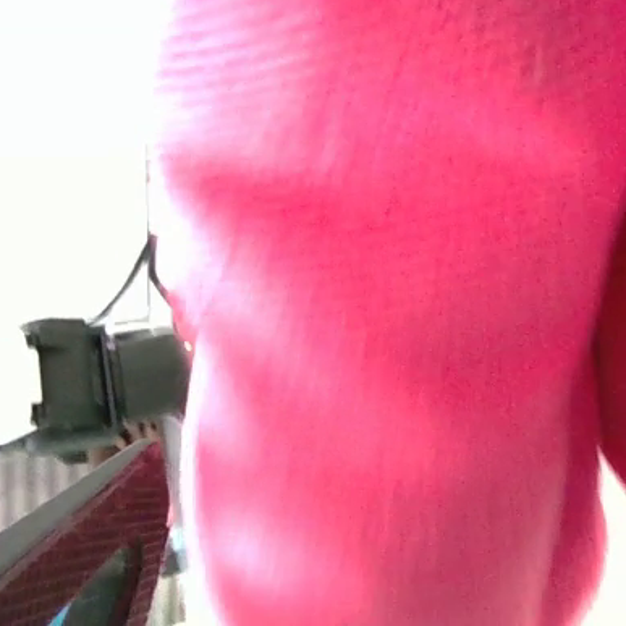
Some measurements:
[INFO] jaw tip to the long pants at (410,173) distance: 4.8 cm
